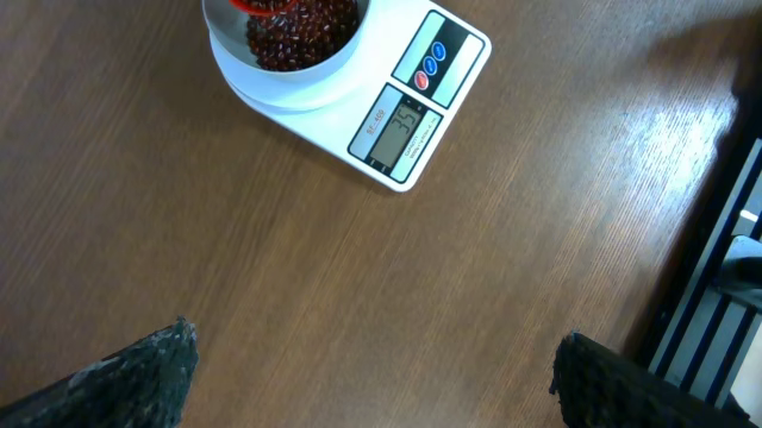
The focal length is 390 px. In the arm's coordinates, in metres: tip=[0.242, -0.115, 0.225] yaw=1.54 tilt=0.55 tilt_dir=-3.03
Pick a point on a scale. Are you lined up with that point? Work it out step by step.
Scale: pixel (372, 111)
Going straight down, the gripper lands at: (403, 279)
Error right in the image ≈ -0.026 m
Error up in the image ≈ 0.140 m
Image right, in the arm's axes = (cos(yaw), sin(yaw)) = (cos(1.54), sin(1.54)) = (0.031, 1.000)
Image up, in the arm's axes = (-sin(yaw), cos(yaw)) = (-1.000, 0.031)
Move = error right × image right + error up × image up = -0.026 × (0.031, 1.000) + 0.140 × (-1.000, 0.031) = (-0.141, -0.022) m
Target = tip + move = (0.242, -0.115) + (-0.141, -0.022) = (0.101, -0.137) m
Length of the move = √((-0.141)² + (-0.022)²) = 0.143 m
Lined up (within 0.02 m)? 0.143 ≥ 0.02, so no
